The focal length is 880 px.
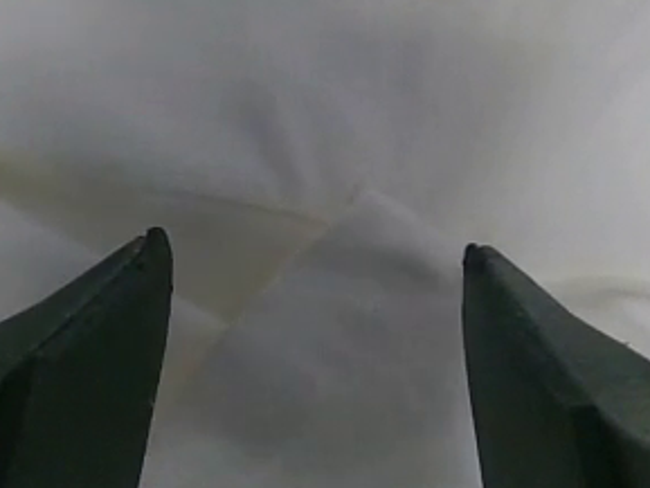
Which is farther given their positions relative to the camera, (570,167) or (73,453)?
(570,167)

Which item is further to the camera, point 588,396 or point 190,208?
point 190,208

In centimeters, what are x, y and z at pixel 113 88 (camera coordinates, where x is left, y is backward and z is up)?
(3.8, -15.6, 2.8)

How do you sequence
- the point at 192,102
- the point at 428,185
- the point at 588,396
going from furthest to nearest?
1. the point at 428,185
2. the point at 192,102
3. the point at 588,396

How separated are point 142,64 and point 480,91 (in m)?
0.067

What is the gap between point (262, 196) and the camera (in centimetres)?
17.2

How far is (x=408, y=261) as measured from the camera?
0.172m

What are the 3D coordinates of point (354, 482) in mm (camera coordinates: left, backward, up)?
(-6, -178, -46)

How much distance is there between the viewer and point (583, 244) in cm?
19.5

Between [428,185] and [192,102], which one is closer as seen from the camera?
[192,102]

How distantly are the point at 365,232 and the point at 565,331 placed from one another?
0.079 m

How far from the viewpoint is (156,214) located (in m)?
0.167

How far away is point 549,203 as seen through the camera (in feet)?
0.625

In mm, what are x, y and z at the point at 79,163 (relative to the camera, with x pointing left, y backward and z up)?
(44, -160, 15)

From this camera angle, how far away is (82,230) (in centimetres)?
16.5

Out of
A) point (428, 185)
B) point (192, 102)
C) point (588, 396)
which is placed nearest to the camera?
point (588, 396)

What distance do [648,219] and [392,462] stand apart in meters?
0.081

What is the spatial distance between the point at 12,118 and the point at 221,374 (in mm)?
63

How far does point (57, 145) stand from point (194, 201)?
1.07 inches

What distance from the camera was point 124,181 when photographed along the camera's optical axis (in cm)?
16.3

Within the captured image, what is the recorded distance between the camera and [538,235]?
19.2 cm

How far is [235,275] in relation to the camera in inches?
6.95

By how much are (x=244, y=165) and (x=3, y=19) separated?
50mm
